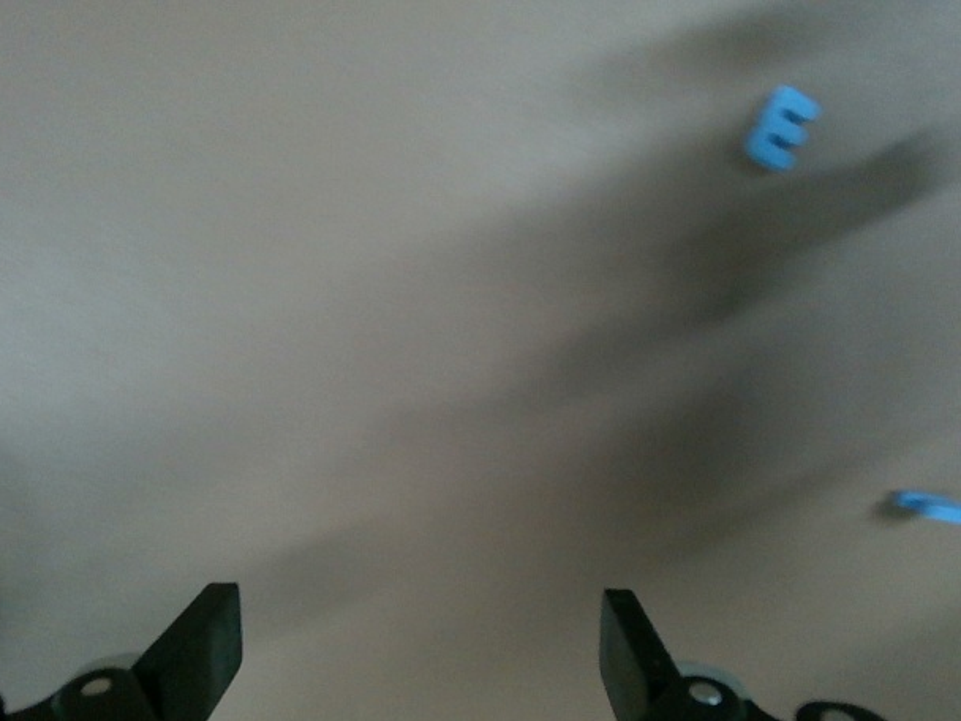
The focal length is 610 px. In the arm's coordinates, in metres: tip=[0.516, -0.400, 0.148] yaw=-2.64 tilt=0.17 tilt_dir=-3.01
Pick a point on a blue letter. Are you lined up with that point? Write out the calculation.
Blue letter: pixel (778, 127)
Spot straight below the gripper: (392, 463)
Gap right in the picture: about 0.202 m
Gap up in the picture: about 0.167 m
Picture right, in the arm's axes = (cos(yaw), sin(yaw)) = (cos(-2.64), sin(-2.64)) = (-0.877, -0.481)
Picture up, in the arm's axes = (-sin(yaw), cos(yaw)) = (0.481, -0.877)
Move = gap right * picture right + gap up * picture up = 0.202 * (-0.877, -0.481) + 0.167 * (0.481, -0.877) = (-0.097, -0.244) m
Goal = tip + move = (0.516, -0.400) + (-0.097, -0.244) = (0.419, -0.644) m
Distance to move = sqrt((-0.097)^2 + (-0.244)^2) = 0.263 m
Lined up (within 0.02 m)? 0.263 >= 0.02, so no
